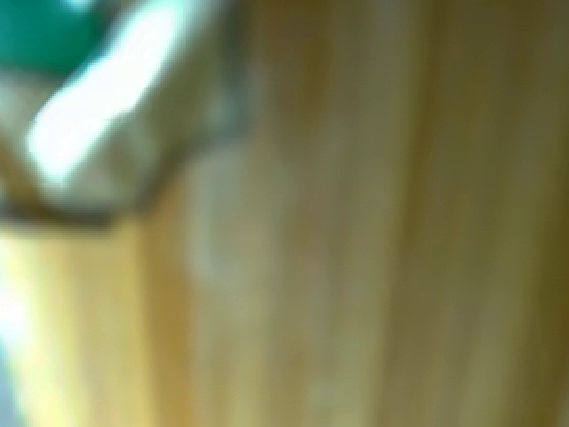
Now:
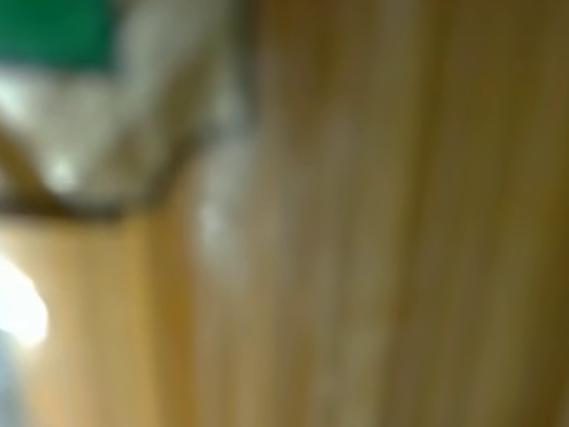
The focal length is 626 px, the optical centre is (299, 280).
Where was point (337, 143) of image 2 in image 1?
moved
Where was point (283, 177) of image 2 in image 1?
moved
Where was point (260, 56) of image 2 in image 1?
moved
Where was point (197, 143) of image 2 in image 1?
moved
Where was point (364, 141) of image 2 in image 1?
moved
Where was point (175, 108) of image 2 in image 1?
moved
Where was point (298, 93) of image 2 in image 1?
moved
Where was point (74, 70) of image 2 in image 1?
moved
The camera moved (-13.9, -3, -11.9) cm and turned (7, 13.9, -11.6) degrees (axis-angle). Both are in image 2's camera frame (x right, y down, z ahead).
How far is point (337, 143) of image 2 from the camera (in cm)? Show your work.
Same point in image 1: it moved, so can't triangulate
Estimated depth: about 6.7 cm
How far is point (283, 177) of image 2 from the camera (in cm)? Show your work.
Same point in image 1: it moved, so can't triangulate
Estimated depth: about 6.8 cm
